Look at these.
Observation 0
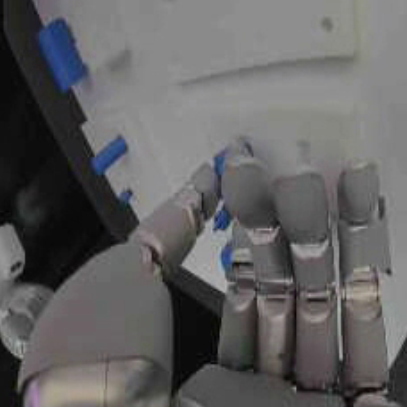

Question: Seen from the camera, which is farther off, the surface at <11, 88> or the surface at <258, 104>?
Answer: The surface at <11, 88>.

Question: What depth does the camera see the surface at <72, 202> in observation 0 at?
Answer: 61 centimetres.

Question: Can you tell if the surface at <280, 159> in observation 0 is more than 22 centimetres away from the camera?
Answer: No.

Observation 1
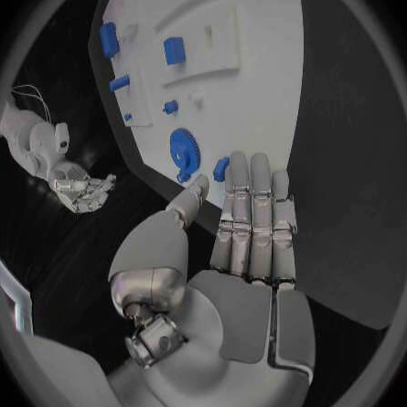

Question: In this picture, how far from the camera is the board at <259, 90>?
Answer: 8 centimetres.

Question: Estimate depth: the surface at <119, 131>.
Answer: 38 centimetres.

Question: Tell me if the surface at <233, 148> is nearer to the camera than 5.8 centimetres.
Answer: No.

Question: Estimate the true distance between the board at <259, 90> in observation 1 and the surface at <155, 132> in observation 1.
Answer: 20 centimetres.

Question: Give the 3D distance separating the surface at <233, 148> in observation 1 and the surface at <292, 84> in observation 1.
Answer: 8 centimetres.

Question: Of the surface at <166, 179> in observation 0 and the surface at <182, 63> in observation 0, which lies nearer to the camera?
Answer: The surface at <182, 63> in observation 0.

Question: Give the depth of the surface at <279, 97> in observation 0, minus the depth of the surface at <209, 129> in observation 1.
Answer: -3 centimetres.

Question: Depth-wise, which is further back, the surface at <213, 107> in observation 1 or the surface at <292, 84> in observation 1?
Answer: The surface at <213, 107> in observation 1.

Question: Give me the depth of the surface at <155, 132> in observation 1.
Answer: 22 centimetres.

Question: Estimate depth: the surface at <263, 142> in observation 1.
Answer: 11 centimetres.

